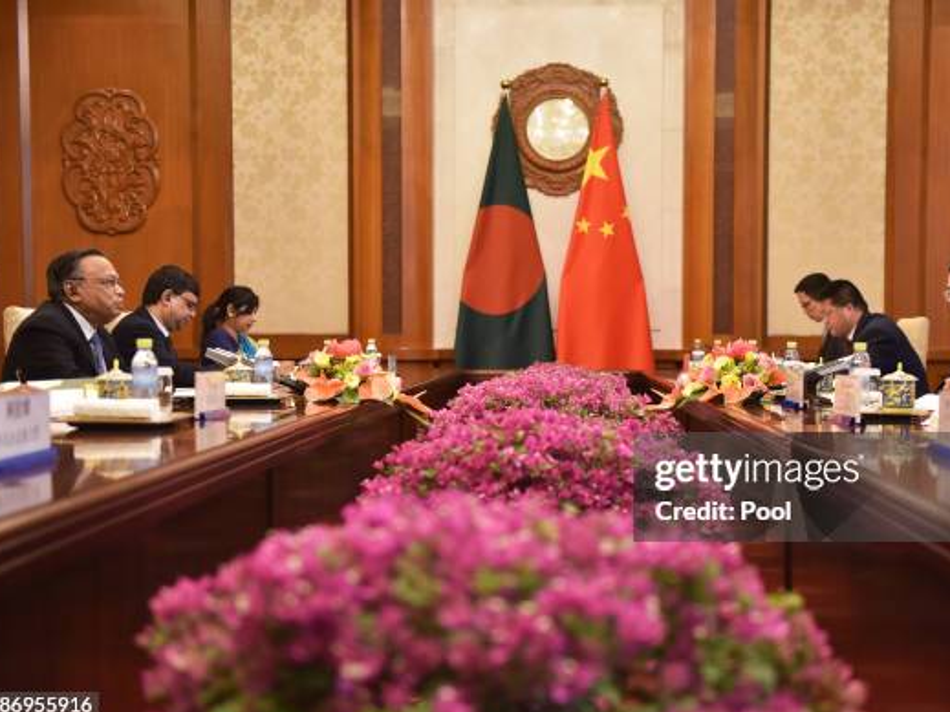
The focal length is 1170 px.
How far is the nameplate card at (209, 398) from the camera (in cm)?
280.1
